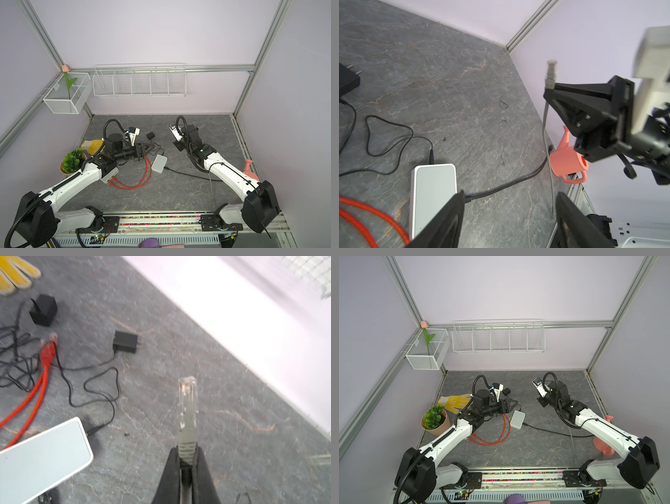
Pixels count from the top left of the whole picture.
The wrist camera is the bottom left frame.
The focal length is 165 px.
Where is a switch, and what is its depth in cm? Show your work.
Position in the image: (39, 463)
Edges: (25, 439), (49, 490)
Apparent span = sqrt((49 - 25)^2 + (490 - 439)^2) = 56 px
Real span ≈ 7.2 cm
Depth = focal length * real span / apparent span = 165 * 7.2 / 56 = 21.2 cm
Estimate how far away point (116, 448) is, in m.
0.28
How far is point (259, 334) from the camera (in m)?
0.46
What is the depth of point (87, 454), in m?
0.24
